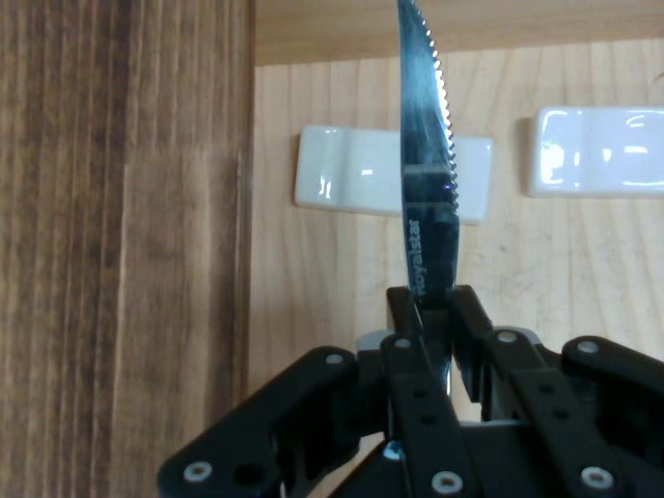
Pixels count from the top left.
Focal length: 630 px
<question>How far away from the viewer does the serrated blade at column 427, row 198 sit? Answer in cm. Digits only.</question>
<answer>18.0</answer>
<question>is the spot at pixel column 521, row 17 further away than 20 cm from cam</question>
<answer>Yes</answer>
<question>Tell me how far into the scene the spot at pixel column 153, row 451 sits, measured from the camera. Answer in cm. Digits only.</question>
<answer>24.0</answer>
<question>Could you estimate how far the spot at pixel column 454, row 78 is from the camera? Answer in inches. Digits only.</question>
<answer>13.7</answer>
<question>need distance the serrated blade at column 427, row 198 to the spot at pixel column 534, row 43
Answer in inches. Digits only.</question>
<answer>8.0</answer>
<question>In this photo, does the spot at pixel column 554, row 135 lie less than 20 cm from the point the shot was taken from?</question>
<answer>No</answer>
